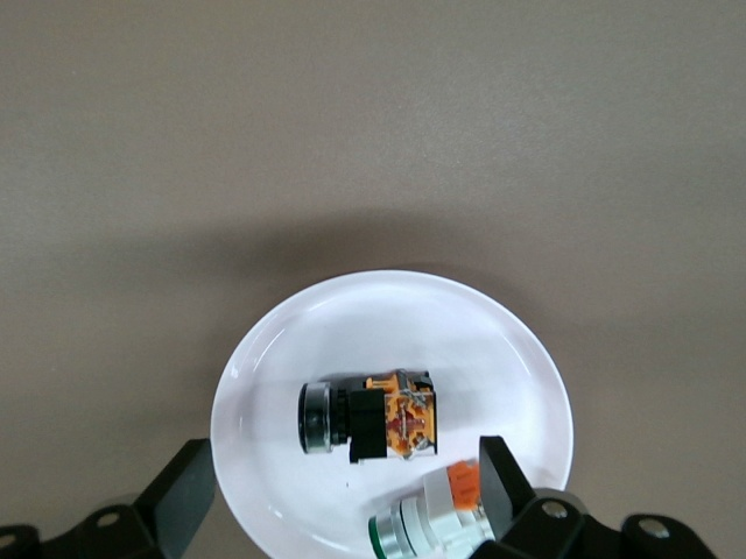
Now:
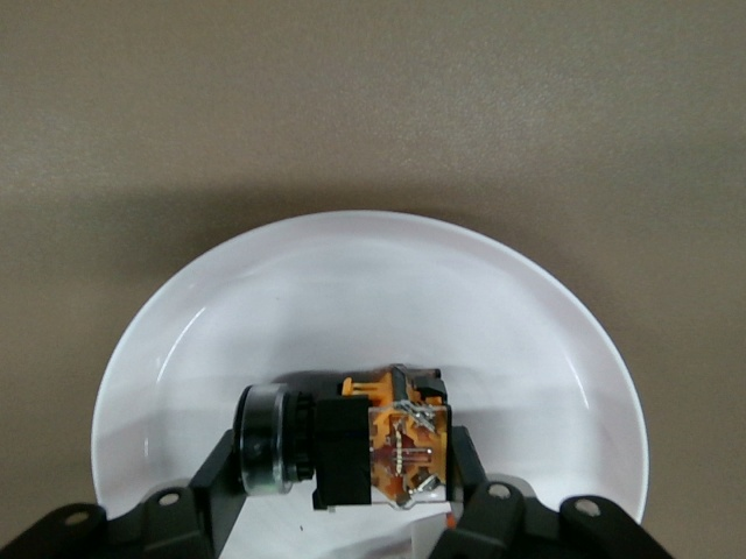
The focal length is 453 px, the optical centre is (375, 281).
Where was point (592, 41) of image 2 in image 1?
[513, 152]
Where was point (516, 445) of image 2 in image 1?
[488, 417]
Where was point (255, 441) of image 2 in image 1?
[313, 416]
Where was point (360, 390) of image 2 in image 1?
[378, 385]
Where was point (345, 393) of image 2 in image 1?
[368, 386]
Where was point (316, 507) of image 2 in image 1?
[351, 461]
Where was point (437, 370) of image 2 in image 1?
[426, 372]
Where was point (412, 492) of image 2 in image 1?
[412, 449]
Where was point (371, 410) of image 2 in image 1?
[385, 396]
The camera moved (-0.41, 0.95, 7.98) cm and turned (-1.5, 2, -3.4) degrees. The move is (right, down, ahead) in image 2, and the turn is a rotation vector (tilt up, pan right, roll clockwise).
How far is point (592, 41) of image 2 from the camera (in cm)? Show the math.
Match in image 1: (513, 152)
Lens distortion: small
Without the rotation = (513, 152) rotated by (1.5, -2, 3.4) degrees = (505, 148)
Shift in y = 148 - 41 = 107 px
Pixels from centre = 148 - 281 = -133 px
Depth = (focal length × move down - pixels from centre × move ahead) / shift = (453 × 0.95 - (-133) × 7.98) / 107 = (430.35 - (-1061.34)) / 107 = 1491.69 / 107 = 13.9 cm
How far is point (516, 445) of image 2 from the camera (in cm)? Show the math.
Match in image 1: (488, 417)
Lens distortion: small
Without the rotation = (488, 417) rotated by (1.5, -2, 3.4) degrees = (463, 409)
Shift in x = 463 - 516 = -53 px
Pixels from centre = 463 - 375 = 88 px
Depth = (focal length × move right - pixels from centre × move ahead) / shift = (453 × (-0.41) - 88 × 7.98) / (-53) = (-185.73 - 702.24) / (-53) = -887.97 / (-53) = 16.8 cm
